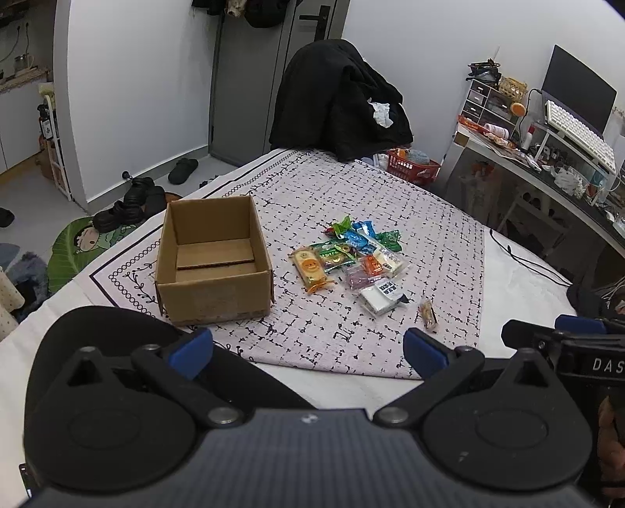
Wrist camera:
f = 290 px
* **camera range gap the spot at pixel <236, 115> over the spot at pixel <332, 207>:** 34.0 inches.
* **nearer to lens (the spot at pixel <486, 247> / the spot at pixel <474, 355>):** The spot at pixel <474, 355>.
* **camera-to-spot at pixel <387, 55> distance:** 39.4 inches.
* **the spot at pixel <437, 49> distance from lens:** 34.4 inches.
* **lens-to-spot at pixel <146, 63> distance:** 40.3 inches.
